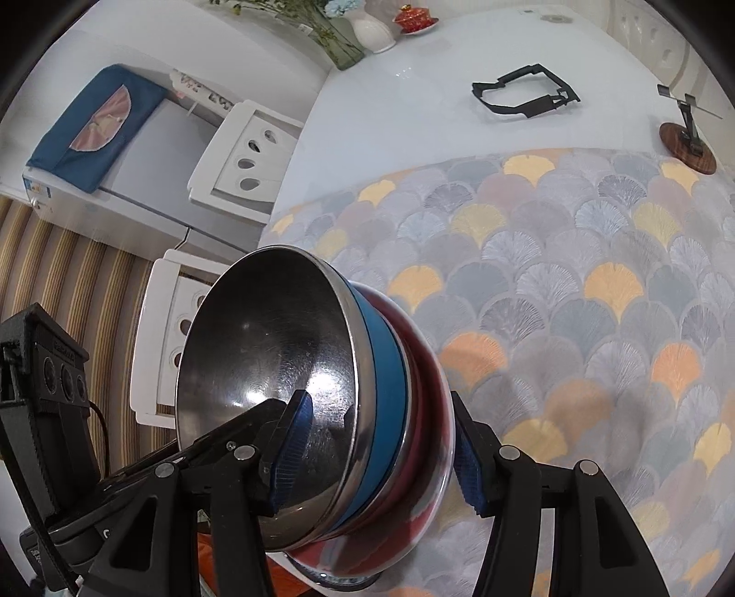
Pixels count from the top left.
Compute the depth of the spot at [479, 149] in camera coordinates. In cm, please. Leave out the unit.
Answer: 29.4
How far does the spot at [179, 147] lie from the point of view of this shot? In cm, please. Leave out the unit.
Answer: 80.7
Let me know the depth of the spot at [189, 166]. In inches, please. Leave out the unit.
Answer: 34.0
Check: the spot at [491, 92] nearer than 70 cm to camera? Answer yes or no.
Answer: Yes.
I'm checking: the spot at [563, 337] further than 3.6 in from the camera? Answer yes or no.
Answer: Yes.
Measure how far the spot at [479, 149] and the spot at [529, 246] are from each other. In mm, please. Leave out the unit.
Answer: 167
